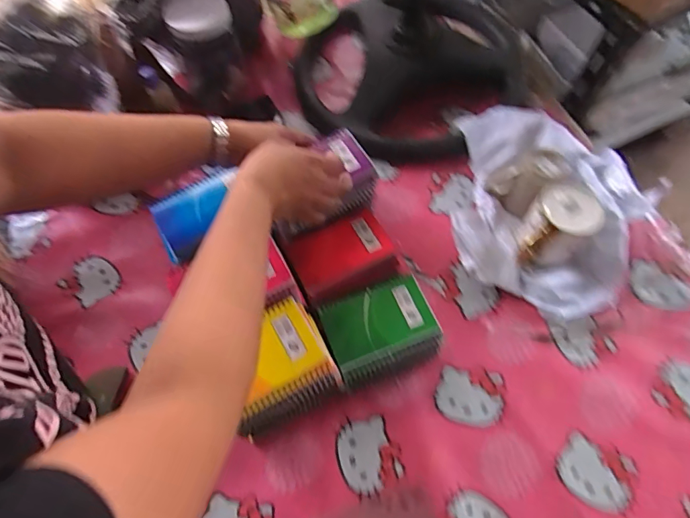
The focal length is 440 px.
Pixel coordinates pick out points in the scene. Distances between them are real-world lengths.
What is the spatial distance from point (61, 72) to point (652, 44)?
101.4cm

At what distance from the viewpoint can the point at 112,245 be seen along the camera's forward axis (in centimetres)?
66.6

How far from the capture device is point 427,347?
21.21 inches

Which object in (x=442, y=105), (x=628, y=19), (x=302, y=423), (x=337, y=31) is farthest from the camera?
(x=337, y=31)

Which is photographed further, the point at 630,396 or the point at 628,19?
the point at 628,19

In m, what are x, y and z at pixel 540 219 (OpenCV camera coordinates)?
(0.253, -0.052, 0.570)

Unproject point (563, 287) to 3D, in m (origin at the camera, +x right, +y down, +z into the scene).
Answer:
(0.298, 0.039, 0.600)

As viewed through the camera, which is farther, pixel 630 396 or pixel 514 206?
pixel 514 206

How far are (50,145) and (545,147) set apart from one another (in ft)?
2.011

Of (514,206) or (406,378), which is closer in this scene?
(406,378)

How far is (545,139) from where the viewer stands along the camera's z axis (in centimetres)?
64.8

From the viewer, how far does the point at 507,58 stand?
2.553 ft

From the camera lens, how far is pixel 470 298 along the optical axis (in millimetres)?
610

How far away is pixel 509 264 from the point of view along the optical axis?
0.608m

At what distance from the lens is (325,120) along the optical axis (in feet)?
2.462

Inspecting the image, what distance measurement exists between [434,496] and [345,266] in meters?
0.291

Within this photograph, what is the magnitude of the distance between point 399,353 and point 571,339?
0.239m

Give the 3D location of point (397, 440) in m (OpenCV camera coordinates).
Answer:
(0.063, 0.220, 0.533)

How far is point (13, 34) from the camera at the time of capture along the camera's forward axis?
1.668 feet

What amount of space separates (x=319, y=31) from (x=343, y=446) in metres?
0.761

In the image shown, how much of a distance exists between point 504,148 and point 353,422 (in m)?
0.465

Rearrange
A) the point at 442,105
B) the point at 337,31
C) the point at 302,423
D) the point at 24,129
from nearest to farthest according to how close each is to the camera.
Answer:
the point at 24,129, the point at 302,423, the point at 442,105, the point at 337,31

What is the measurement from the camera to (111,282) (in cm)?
63.7
